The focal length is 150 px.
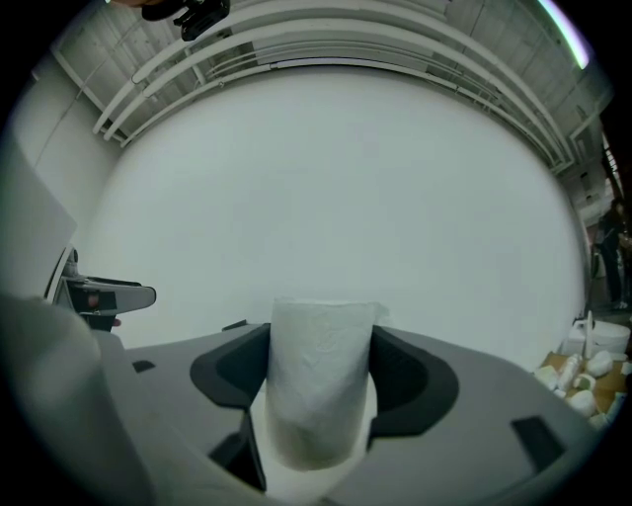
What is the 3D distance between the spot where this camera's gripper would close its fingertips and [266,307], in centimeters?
23.0

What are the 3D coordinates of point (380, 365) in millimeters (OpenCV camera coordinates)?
(41, 75, 80)

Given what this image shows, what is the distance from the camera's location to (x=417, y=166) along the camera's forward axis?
1.157ft

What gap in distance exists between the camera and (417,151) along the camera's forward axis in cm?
36.6

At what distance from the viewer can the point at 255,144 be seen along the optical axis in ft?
1.307

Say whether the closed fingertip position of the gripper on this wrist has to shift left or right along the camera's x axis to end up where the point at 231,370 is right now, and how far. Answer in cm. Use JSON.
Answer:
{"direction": "left", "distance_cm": 3.7}

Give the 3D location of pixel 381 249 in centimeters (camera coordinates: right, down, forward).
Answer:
(13.8, -0.6, 31.1)

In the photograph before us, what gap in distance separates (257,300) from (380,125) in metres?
0.655

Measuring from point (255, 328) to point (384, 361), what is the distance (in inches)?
3.47

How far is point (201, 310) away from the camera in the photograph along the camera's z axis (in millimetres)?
301

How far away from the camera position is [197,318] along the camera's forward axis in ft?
0.971

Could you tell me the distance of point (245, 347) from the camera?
0.071m

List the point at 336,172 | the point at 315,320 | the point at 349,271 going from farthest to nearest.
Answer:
1. the point at 336,172
2. the point at 349,271
3. the point at 315,320

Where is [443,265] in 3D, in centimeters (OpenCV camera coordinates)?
(30.1, 3.2, 29.4)

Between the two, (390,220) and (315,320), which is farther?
(390,220)

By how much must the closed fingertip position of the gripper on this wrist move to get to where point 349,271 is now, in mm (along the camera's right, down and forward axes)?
(71, -13, 200)

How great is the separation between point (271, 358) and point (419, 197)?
1.445 ft

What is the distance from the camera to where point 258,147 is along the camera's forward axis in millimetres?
394

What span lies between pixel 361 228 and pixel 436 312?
10.39 inches

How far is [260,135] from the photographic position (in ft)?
1.341

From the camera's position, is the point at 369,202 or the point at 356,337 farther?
the point at 369,202

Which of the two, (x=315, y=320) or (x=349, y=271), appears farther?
(x=349, y=271)

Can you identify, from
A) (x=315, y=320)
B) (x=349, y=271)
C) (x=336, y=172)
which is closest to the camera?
(x=315, y=320)

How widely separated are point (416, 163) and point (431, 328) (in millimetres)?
446

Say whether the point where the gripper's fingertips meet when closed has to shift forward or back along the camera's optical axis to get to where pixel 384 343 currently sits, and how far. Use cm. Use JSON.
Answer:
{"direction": "back", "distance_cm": 2.7}

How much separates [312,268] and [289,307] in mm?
220

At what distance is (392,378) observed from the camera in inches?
2.64
